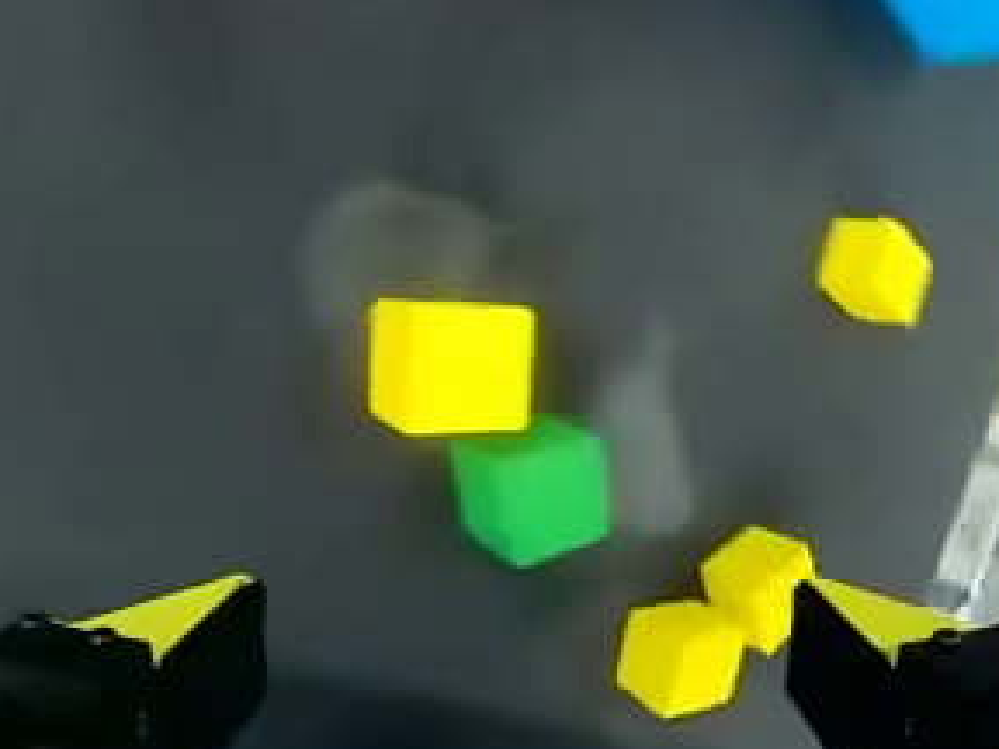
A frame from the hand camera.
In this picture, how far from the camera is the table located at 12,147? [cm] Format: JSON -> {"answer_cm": 13.0}
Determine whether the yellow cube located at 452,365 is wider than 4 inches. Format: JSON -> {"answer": false}
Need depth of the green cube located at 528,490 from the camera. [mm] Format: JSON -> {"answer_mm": 172}
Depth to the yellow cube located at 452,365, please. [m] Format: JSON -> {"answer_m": 0.160}
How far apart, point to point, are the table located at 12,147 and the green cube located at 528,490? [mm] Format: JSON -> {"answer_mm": 148}
